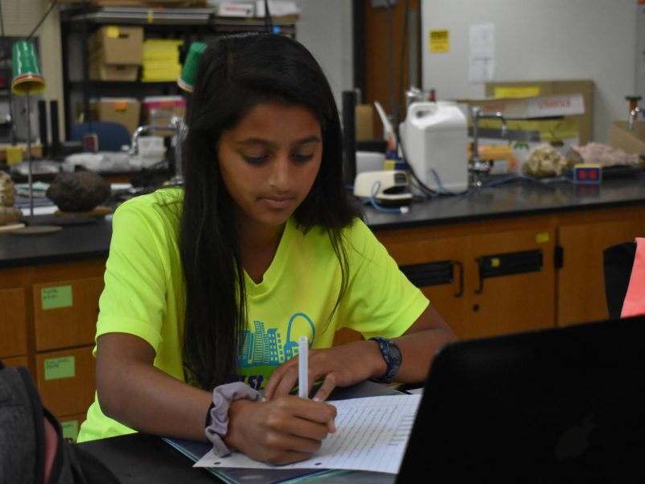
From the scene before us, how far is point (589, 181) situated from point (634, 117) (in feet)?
1.77

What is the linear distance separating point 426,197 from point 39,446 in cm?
242

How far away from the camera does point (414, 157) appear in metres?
3.13

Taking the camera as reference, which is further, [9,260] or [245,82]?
[9,260]

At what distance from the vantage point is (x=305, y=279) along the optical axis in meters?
1.42

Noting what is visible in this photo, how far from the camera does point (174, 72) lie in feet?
21.0

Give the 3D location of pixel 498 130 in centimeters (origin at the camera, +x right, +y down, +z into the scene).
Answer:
(76, -48, 402)

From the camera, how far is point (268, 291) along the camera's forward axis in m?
1.37

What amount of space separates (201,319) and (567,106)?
322cm

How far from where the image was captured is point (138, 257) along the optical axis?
1.27 m

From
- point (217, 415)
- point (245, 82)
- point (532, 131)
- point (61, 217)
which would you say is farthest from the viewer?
point (532, 131)

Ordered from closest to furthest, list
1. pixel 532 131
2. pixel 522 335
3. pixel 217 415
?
pixel 522 335, pixel 217 415, pixel 532 131

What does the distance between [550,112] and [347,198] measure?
9.43ft

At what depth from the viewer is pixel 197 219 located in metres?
1.31

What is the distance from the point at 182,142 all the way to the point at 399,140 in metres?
1.90

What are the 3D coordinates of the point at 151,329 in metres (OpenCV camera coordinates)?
(-0.22, 0.11, 1.21)

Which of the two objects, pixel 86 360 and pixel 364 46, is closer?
pixel 86 360

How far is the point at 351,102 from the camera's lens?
3.08 meters

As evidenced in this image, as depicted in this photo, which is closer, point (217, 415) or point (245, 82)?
point (217, 415)

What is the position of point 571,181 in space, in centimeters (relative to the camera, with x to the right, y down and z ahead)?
(93, -23, 347)

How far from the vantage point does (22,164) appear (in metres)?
4.17

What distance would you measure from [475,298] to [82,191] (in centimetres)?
119

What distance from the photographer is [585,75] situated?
16.2ft
